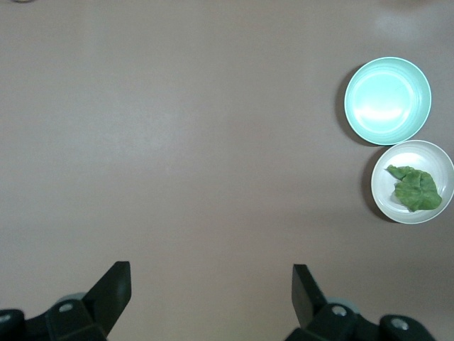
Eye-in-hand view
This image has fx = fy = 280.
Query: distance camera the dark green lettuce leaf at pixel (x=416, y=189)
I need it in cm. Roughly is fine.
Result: Approximately 64 cm.
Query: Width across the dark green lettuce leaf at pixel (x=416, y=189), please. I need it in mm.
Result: 94 mm
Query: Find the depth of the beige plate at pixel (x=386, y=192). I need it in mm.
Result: Maybe 660 mm.
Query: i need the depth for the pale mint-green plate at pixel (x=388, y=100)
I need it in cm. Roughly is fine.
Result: I'd say 64 cm.
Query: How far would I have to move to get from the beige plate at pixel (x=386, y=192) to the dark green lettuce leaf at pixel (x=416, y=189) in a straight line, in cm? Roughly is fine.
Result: 6 cm or so.
